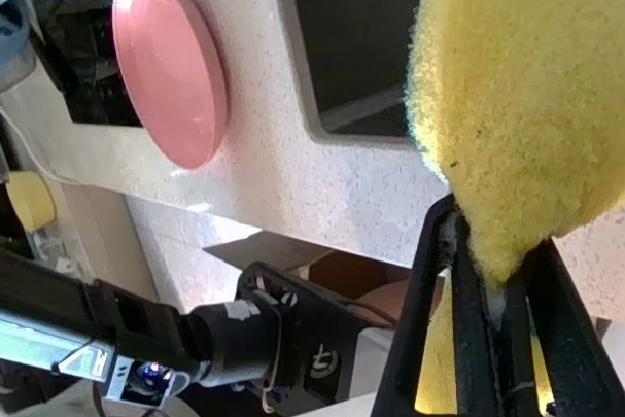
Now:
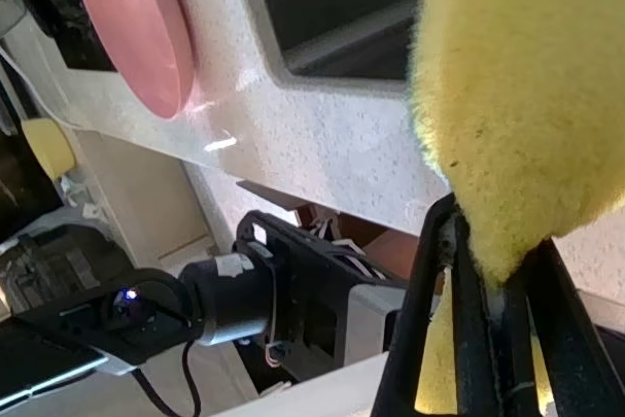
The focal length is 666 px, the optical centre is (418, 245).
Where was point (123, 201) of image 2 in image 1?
[100, 257]
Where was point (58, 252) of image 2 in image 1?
hidden
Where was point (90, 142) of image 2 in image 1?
[73, 197]
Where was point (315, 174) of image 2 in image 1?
[341, 222]
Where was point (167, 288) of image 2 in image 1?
[176, 326]
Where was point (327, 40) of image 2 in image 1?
[365, 104]
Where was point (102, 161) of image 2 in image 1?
[83, 216]
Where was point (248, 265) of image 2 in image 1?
[255, 310]
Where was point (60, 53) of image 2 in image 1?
[67, 108]
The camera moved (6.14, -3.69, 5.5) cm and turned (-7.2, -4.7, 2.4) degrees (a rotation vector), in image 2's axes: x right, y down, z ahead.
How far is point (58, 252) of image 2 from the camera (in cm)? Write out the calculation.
In image 1: hidden, so can't triangulate
Depth ≈ 138.4 cm
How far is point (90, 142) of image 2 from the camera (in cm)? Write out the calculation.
In image 1: (73, 197)
Lens distortion: small
Corrected for the turn = (73, 197) rotated by (7.2, 4.7, -2.4) degrees = (132, 128)
Shift in x = 132 − 90 = 42 px
Pixels from centre = 132 − 418 = -286 px
Depth = (focal length × move right − pixels from centre × move ahead) / shift = (666 × 6.14 − (-286) × 5.5) / 42 = (4089.24 − (-1573)) / 42 = 5662.24 / 42 = 134.8 cm
